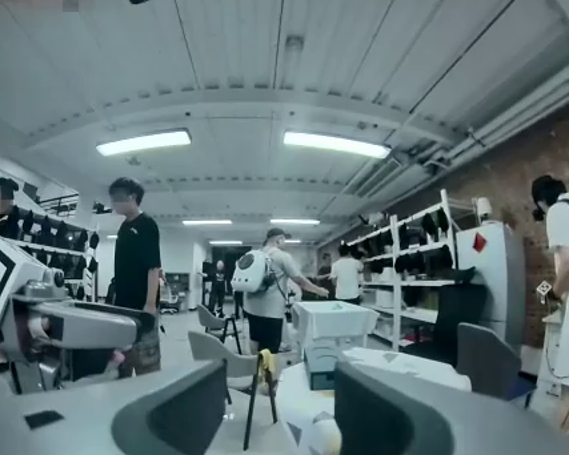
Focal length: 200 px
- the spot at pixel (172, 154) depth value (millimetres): 2792
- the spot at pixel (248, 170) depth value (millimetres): 3408
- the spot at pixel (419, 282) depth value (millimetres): 2193
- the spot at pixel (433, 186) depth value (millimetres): 2745
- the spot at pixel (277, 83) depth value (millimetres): 1795
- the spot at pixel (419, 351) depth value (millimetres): 1294
